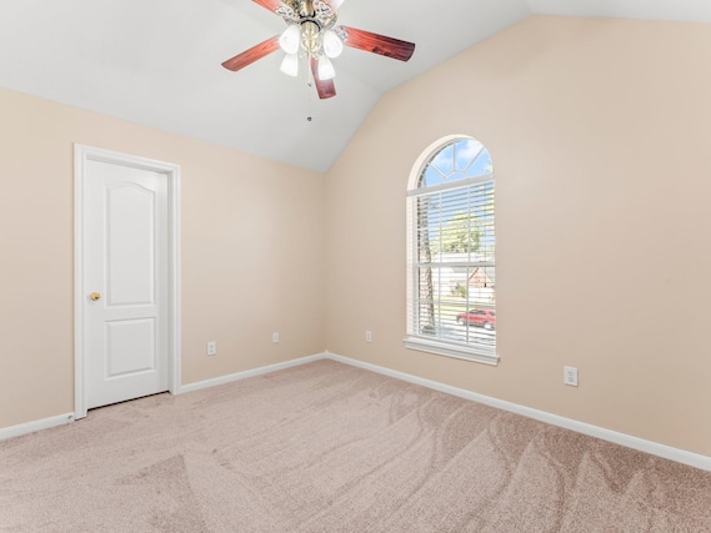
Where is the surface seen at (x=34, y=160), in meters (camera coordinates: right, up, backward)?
(-2.29, 0.76, -2.44)

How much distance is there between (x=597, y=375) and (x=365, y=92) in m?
3.20

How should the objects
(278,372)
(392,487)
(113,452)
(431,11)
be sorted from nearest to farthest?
(392,487) → (113,452) → (431,11) → (278,372)

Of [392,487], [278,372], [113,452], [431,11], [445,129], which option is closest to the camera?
[392,487]

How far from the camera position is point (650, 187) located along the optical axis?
2152 millimetres

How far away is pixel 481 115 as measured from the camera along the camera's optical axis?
2.93 metres

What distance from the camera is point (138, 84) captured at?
2644 mm

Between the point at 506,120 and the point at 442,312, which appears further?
the point at 442,312

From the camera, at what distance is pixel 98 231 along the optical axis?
2806 millimetres

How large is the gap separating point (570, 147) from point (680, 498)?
2124 mm

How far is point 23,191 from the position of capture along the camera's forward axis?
240cm

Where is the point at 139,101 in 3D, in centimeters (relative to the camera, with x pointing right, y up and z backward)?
(-174, 133, -276)

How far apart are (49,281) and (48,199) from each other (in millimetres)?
602

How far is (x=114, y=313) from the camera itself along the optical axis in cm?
291

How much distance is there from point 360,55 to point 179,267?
251 cm

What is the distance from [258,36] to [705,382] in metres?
3.74

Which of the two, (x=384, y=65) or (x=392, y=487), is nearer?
(x=392, y=487)

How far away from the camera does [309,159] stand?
160 inches

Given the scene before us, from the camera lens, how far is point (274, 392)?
10.5 ft

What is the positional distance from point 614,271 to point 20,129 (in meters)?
4.16

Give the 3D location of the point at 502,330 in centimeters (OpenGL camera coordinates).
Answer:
(119, -52, -282)

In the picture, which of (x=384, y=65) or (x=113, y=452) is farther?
(x=384, y=65)

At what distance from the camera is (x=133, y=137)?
114 inches
